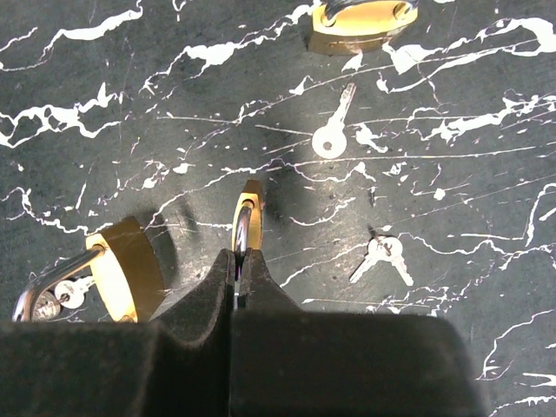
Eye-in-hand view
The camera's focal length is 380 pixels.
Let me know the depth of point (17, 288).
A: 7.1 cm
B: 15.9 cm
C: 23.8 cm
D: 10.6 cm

C

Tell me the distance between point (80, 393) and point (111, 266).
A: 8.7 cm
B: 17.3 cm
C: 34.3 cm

B

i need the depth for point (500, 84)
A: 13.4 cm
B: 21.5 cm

B

